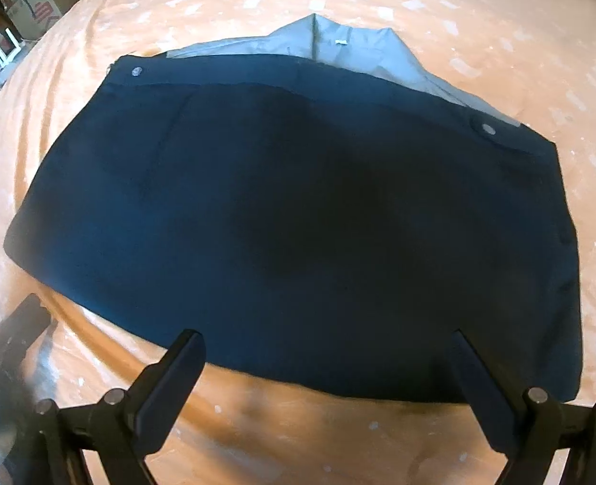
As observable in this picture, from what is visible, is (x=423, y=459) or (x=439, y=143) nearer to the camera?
(x=423, y=459)

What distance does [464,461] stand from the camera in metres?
0.149

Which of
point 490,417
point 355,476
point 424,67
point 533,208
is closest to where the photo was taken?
point 490,417

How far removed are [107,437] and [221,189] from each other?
18.5 centimetres

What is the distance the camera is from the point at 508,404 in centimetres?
5.7

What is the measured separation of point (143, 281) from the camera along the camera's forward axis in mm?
194

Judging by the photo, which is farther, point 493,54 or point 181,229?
point 493,54

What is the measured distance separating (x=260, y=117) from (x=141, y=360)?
0.220 metres

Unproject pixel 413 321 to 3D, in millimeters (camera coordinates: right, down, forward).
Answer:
(74, 51, 176)

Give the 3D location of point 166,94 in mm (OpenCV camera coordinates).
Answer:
(-137, -151, 254)

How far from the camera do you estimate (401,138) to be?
224 millimetres

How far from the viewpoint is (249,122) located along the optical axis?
0.766ft

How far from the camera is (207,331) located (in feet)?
0.605

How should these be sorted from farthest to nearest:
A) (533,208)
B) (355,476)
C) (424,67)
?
(424,67)
(533,208)
(355,476)

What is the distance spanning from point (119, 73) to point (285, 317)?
34.9 centimetres

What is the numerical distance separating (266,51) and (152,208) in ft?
0.704

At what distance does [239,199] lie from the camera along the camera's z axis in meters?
0.211

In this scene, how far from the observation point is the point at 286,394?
0.172 metres

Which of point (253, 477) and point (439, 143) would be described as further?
point (439, 143)

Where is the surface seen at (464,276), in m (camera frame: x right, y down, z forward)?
(0.116, 0.023, 0.183)

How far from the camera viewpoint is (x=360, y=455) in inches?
6.12

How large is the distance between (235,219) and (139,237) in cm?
7.9

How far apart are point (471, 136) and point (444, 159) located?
0.166 feet
